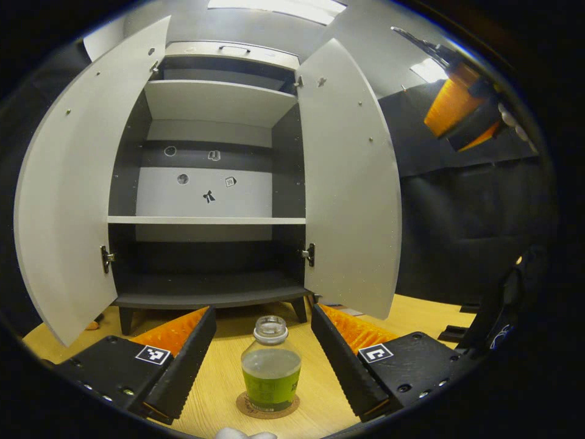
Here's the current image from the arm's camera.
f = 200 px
> So how far away from us is the grey two-door cabinet near (206, 219) in this picture?
a: 33.0 cm b: 19.7 cm c: 55.4 cm
a
> Which is at less depth: the spot at pixel (228, 296) or the spot at pixel (398, 235)?
a: the spot at pixel (398, 235) b: the spot at pixel (228, 296)
a
> Where along the depth axis is the spot at pixel (255, 200), counting from the camera?
a: 147.6 cm b: 713.2 cm c: 324.4 cm d: 67.2 cm
d
